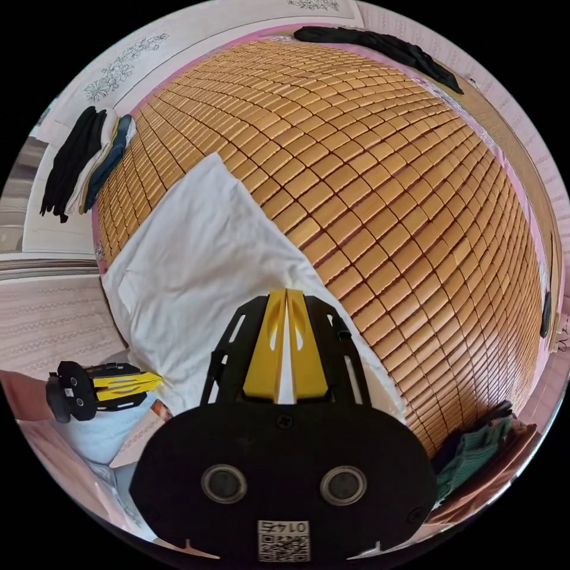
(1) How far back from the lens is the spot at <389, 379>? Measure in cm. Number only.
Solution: 15.2
